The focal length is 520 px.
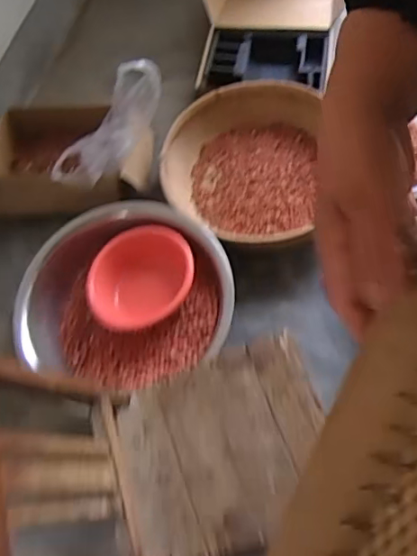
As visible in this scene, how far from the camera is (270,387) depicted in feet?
2.861

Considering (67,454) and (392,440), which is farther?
(67,454)

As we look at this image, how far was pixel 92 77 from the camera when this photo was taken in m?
2.172

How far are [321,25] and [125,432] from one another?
133.3 cm

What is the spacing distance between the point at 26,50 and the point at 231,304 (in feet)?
4.627

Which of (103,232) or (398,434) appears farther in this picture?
(103,232)

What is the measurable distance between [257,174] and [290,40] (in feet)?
1.722

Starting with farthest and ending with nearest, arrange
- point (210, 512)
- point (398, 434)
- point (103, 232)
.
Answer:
1. point (103, 232)
2. point (210, 512)
3. point (398, 434)

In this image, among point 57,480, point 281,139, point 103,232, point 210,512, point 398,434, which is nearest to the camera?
point 398,434

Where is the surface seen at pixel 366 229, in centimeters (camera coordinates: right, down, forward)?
(9.0, -2.9, 30.0)

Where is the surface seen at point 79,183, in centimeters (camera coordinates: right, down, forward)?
(-31.5, -23.3, 124.8)

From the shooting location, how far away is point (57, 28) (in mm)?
1924

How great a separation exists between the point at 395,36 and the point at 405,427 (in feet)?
0.761

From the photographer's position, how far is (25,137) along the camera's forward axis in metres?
1.393

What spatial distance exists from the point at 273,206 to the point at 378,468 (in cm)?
100.2

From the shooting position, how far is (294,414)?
0.852 meters

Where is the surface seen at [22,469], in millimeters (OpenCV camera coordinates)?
(-203, 205, 597)

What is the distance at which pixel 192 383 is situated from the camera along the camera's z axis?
2.892 feet

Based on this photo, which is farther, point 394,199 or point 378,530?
point 378,530

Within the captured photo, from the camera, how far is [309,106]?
1.375 m

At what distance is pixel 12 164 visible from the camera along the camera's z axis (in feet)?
4.534

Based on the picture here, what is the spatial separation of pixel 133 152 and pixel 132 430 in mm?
664

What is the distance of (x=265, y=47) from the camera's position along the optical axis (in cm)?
154.1
